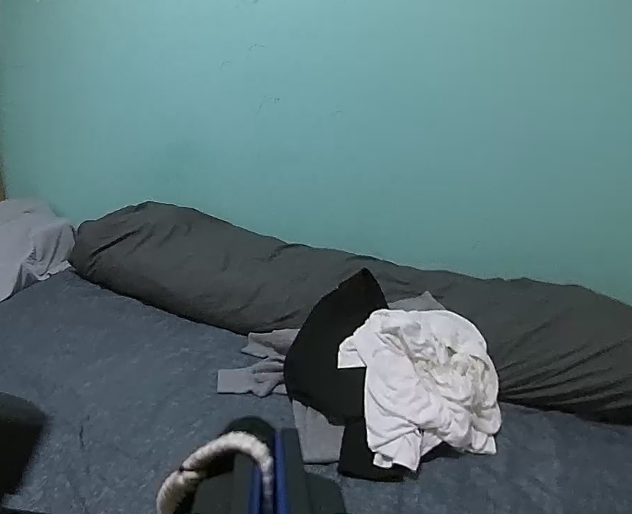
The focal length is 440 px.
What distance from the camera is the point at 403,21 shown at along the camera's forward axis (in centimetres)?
112.2

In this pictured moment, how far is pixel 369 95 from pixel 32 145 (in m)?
1.46

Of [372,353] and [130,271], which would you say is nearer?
[372,353]

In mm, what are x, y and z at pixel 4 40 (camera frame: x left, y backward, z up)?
(1446, -1523, 1155)

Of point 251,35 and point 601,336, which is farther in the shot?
point 251,35

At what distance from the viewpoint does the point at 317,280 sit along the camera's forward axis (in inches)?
43.23

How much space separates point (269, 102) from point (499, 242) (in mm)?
806

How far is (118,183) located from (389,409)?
1303mm

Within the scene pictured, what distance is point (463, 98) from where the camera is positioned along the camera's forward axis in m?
1.14

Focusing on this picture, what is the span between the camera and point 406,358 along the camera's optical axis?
822 mm

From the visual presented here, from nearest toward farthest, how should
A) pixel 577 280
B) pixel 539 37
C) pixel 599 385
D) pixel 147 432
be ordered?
pixel 147 432 → pixel 599 385 → pixel 539 37 → pixel 577 280

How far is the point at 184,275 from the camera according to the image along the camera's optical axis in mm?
1126

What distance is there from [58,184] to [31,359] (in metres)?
1.05

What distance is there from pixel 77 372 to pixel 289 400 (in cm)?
47.8

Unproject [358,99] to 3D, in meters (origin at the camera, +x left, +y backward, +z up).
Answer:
(-0.133, -1.221, 0.469)

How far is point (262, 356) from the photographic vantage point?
981 mm

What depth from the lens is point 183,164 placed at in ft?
4.68

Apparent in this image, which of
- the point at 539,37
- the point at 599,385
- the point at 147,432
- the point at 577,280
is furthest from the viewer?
the point at 577,280

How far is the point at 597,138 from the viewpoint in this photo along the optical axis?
1.03 m

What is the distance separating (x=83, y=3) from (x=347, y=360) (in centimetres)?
169.3

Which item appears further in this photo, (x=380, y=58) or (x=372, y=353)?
(x=380, y=58)

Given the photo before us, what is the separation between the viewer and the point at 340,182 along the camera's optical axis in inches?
51.13

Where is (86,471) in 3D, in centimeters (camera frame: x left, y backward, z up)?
(37.9, -57.9, -34.8)
